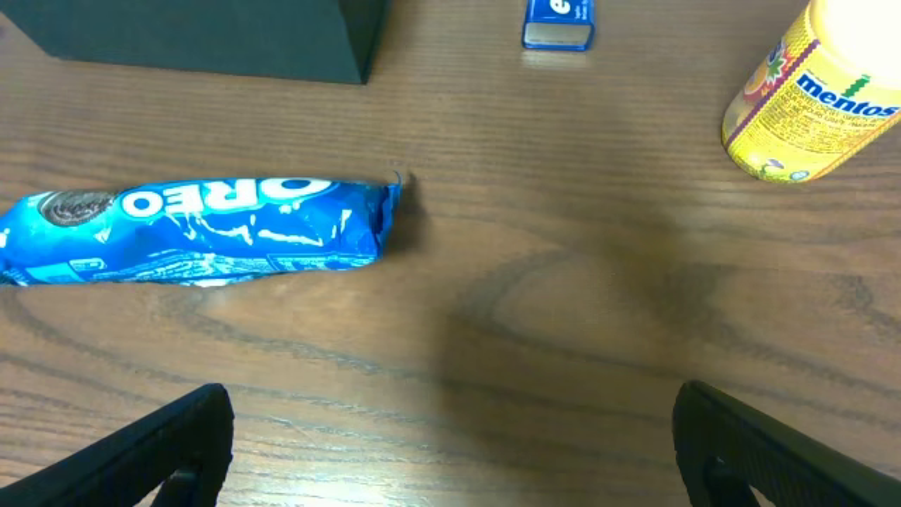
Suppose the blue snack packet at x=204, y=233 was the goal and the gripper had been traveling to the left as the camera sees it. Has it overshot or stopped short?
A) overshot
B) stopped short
B

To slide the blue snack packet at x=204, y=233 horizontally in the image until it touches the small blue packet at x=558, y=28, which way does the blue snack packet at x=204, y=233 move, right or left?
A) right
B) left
A

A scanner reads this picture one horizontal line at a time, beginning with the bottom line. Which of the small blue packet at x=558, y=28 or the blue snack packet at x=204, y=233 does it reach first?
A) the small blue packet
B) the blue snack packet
B

